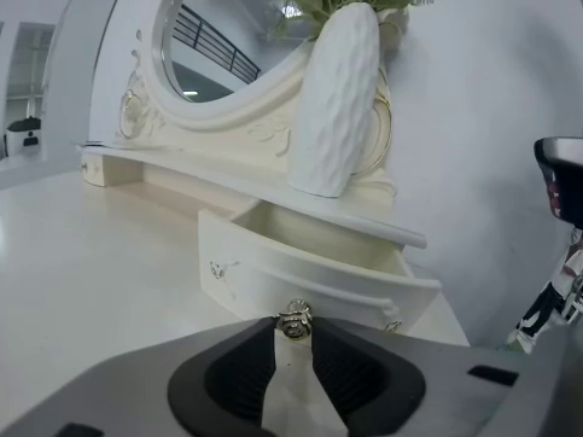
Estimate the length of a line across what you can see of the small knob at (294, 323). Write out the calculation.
Actual size ≈ 2.4 cm
Edge pixels: (284, 335), (310, 307)
Size in pixels = √((310 - 284)² + (335 - 307)²) = 38 px
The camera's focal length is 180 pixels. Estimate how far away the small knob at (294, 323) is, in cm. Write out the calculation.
Distance from the camera = focal length · actual size / size in pixels = 180 · 2.4 / 38 = 11.4 cm
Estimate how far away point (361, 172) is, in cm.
25.0
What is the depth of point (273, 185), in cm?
17.3
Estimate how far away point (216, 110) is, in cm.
26.5
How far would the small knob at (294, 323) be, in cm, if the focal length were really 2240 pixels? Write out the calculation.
Distance from the camera = focal length · actual size / size in pixels = 2240 · 2.4 / 38 = 141.5 cm
